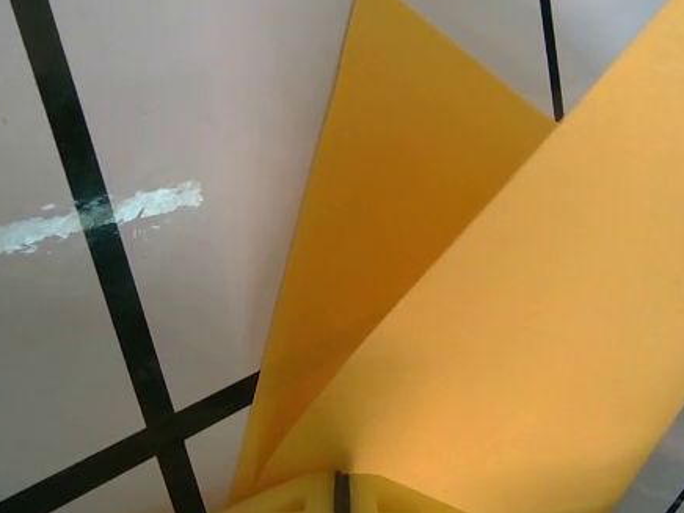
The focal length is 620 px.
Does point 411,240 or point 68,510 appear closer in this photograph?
point 68,510

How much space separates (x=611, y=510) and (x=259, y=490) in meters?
0.111

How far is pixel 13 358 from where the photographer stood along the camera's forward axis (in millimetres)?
65

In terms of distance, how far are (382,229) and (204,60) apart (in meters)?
0.038

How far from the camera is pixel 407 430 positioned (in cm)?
10.0

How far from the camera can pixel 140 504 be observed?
0.075 metres

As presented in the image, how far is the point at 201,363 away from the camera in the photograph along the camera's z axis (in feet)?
0.263

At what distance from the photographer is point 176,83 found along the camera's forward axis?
0.077 metres

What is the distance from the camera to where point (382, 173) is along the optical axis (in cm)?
10.0

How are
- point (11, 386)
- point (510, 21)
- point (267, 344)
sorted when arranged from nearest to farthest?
point (11, 386)
point (267, 344)
point (510, 21)

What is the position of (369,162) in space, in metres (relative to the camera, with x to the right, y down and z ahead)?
(0.004, -0.015, 0.098)

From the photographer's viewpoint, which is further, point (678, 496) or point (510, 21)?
point (678, 496)

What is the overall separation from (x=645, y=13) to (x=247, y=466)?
0.145 meters

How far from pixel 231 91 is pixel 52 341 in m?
0.038

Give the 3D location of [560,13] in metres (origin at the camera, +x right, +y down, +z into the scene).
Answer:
(0.046, -0.051, 0.132)

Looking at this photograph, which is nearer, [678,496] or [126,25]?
[126,25]

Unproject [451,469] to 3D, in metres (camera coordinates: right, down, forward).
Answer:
(0.019, 0.037, 0.107)

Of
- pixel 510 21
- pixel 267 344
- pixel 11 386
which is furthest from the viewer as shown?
pixel 510 21

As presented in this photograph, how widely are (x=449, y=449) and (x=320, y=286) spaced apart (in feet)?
0.127

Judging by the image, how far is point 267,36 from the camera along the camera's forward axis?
8.5 cm

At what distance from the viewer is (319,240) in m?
0.092

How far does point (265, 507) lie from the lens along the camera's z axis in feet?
0.255
